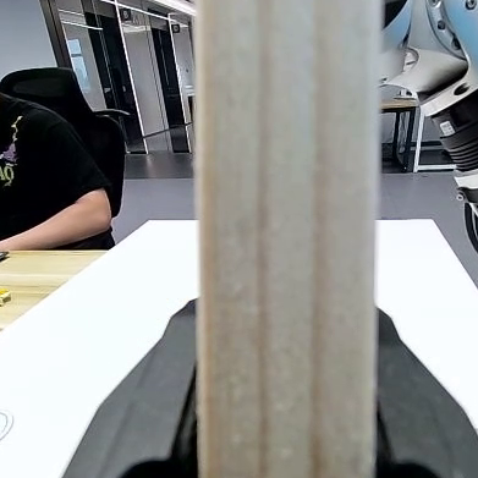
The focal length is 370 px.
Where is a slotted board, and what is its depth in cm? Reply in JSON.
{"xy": [287, 291], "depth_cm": 5.2}
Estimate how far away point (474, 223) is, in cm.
28.0
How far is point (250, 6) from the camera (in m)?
0.047
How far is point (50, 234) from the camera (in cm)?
92.8
